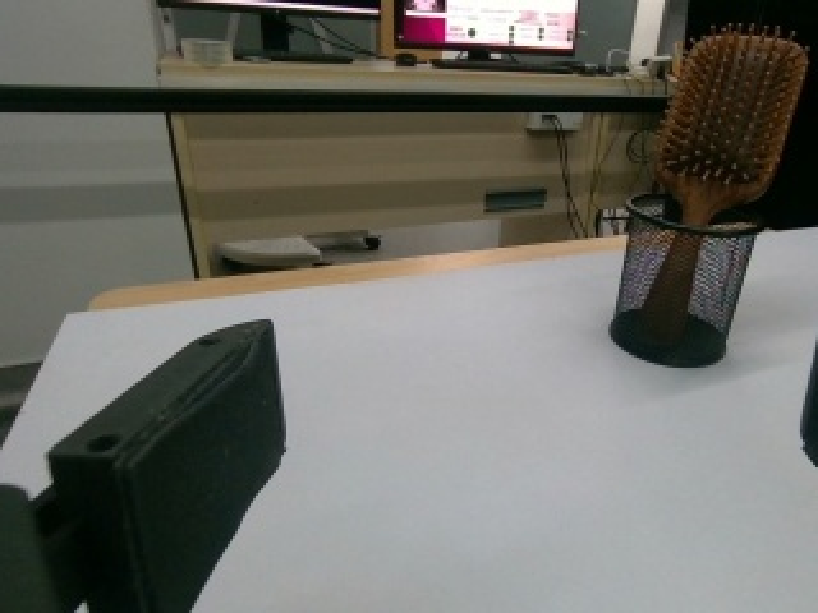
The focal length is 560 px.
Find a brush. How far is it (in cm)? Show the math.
Position in the image: (729, 111)
Edge pixels: (656, 168), (756, 198)
Size in the image = sqrt((756 - 656)^2 + (198 - 168)^2) = 104 px
True size: about 7.0 cm
Depth = focal length * true size / size in the image = 560 * 7.0 / 104 = 37.7 cm
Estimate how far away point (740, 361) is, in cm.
38.6
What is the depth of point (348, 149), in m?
1.44
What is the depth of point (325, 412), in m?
0.31
